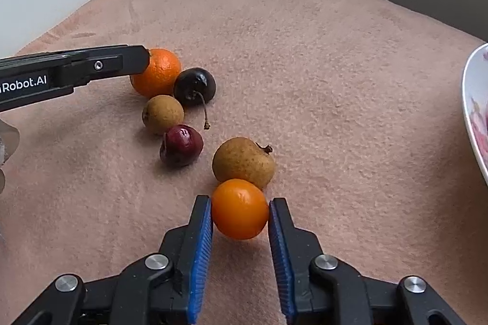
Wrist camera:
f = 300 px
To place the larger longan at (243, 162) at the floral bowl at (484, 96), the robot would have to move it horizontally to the right in the image.
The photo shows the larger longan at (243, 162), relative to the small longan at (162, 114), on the right.
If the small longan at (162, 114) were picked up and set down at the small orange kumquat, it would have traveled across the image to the right.
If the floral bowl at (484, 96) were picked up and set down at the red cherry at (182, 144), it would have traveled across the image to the left.
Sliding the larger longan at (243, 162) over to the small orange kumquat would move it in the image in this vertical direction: down.
